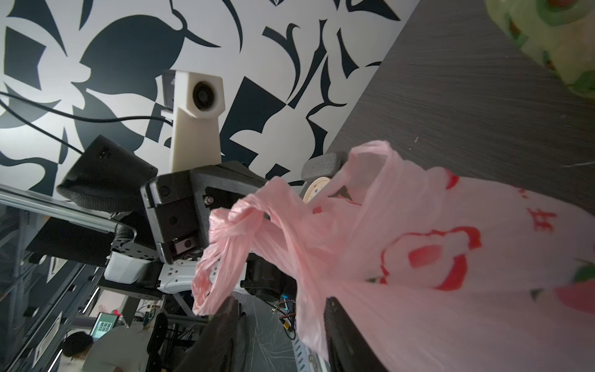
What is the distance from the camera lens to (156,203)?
159 mm

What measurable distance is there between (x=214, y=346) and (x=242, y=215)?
0.059 meters

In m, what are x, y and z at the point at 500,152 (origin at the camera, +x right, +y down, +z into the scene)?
(0.273, -0.042, 0.265)

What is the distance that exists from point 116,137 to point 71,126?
9.3 cm

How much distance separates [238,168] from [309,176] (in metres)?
0.419

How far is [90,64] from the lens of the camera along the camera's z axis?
0.463 meters

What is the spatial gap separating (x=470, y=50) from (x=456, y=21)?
8.4 cm

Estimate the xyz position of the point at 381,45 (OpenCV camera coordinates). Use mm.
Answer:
(266, -372, 583)

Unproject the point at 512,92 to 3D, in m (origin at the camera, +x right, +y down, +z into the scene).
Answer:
(0.300, -0.117, 0.275)

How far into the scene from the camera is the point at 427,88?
0.388 meters

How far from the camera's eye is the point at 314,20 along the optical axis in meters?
0.524

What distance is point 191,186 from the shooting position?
0.172 metres

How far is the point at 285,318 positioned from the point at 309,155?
0.446 metres

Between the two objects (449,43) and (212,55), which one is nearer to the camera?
(449,43)

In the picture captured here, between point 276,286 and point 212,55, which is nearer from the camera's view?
point 276,286

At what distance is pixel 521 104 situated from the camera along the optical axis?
263 mm

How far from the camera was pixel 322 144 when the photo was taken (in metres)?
0.687

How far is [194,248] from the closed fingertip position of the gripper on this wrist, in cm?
11.6

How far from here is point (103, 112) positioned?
20.05 inches

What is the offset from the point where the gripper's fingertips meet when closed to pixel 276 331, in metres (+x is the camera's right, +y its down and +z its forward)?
(-0.025, 0.285, 0.425)

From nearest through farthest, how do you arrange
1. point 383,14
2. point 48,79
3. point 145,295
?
point 145,295, point 48,79, point 383,14

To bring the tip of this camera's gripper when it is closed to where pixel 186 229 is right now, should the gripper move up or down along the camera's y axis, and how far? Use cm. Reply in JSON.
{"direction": "up", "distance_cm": 1.9}

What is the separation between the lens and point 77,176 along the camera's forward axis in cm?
17.3

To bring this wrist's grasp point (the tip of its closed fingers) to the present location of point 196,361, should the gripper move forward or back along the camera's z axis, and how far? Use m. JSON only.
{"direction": "back", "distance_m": 0.033}

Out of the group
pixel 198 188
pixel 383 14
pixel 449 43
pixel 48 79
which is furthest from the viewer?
pixel 383 14

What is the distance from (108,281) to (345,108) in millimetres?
689
